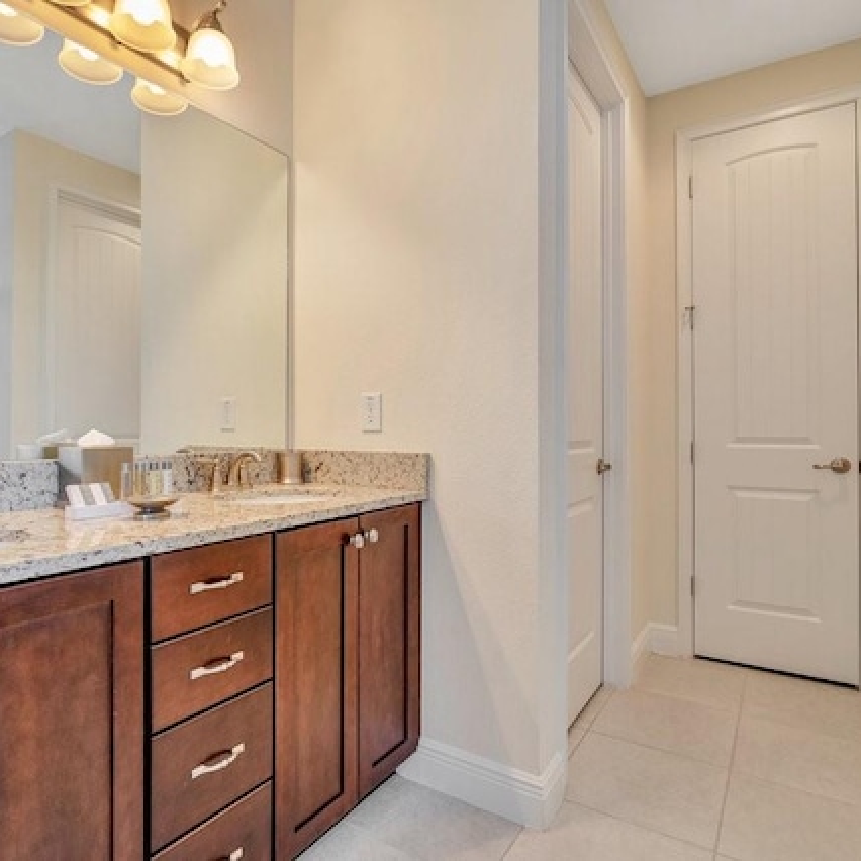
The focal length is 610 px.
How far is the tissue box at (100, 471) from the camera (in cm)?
148.9
